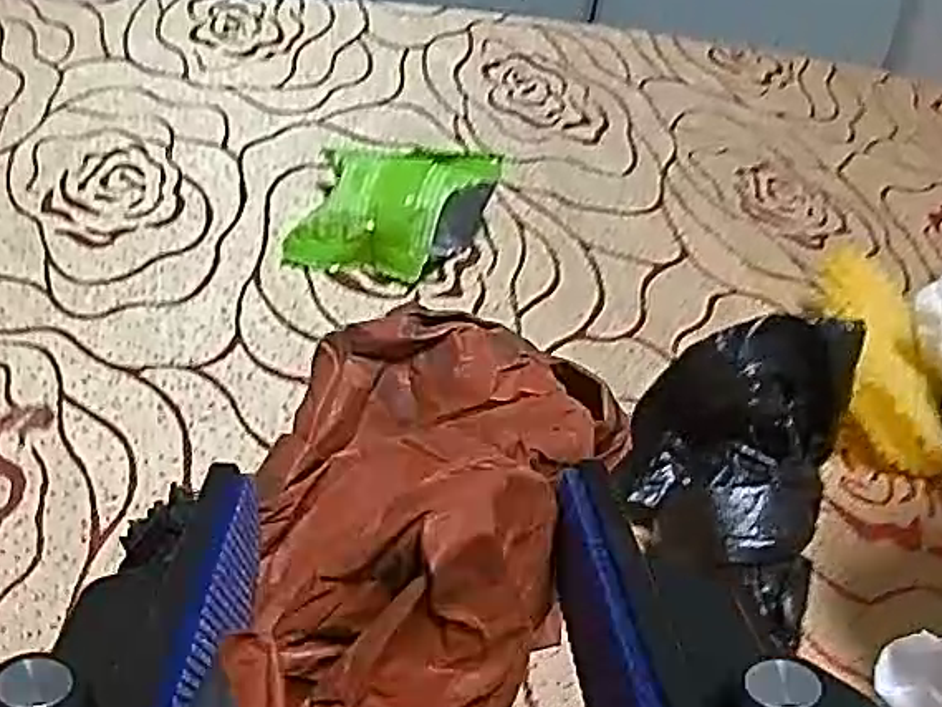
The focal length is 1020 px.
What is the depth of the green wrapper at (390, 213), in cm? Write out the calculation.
Physical size ~ 4.2 cm
Edges: (381, 276), (401, 149)
Size in the image = sqrt((401 - 381)**2 + (276 - 149)**2) = 129 px
Depth = focal length * physical size / size in the image = 1020 * 4.2 / 129 = 33.2 cm
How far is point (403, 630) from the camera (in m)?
0.12
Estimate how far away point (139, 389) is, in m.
0.27
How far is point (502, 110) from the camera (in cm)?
43.2
